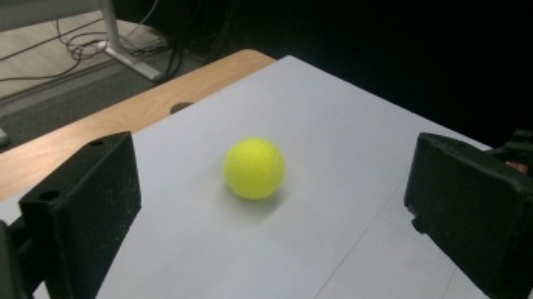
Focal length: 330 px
(1) In this image, is the ball narrower than 0.05 m?
Solution: no
(2) The ball — depth (m)? Round it.
Solution: 0.34 m
